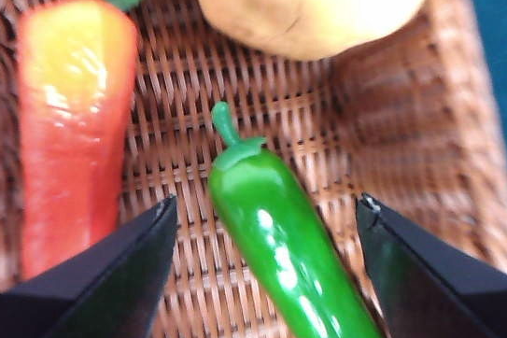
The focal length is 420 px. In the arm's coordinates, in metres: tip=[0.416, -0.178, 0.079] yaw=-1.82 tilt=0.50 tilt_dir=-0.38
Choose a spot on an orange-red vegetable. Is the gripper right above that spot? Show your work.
Orange-red vegetable: pixel (70, 123)
Where the gripper would land: (266, 218)
Offset right in the picture ≈ -0.066 m
Offset up in the picture ≈ 0.033 m
Picture right, in the arm's axes = (cos(yaw), sin(yaw)) = (cos(-1.82), sin(-1.82)) = (-0.247, -0.969)
Picture up, in the arm's axes = (-sin(yaw), cos(yaw)) = (0.969, -0.247)
Move = offset right × picture right + offset up × picture up = -0.066 × (-0.247, -0.969) + 0.033 × (0.969, -0.247) = (0.048, 0.056) m
Target = tip + move = (0.416, -0.178) + (0.048, 0.056) = (0.464, -0.122) m
Distance to move = √(0.048² + 0.056²) = 0.074 m
Lined up (within 0.02 m)? 0.074 ≥ 0.02, so no
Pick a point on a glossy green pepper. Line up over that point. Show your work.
Glossy green pepper: pixel (285, 245)
Where the gripper would land: (266, 218)
Offset right in the picture ≈ 0.007 m
Offset up in the picture ≈ -0.010 m
Picture right, in the arm's axes = (cos(yaw), sin(yaw)) = (cos(-1.82), sin(-1.82)) = (-0.247, -0.969)
Picture up, in the arm's axes = (-sin(yaw), cos(yaw)) = (0.969, -0.247)
Move = offset right × picture right + offset up × picture up = 0.007 × (-0.247, -0.969) + (-0.010) × (0.969, -0.247) = (-0.011, -0.004) m
Target = tip + move = (0.416, -0.178) + (-0.011, -0.004) = (0.405, -0.182) m
Distance to move = √((-0.011)² + (-0.004)²) = 0.012 m
Lined up to begin with (within 0.02 m)? 0.012 < 0.02, so yes
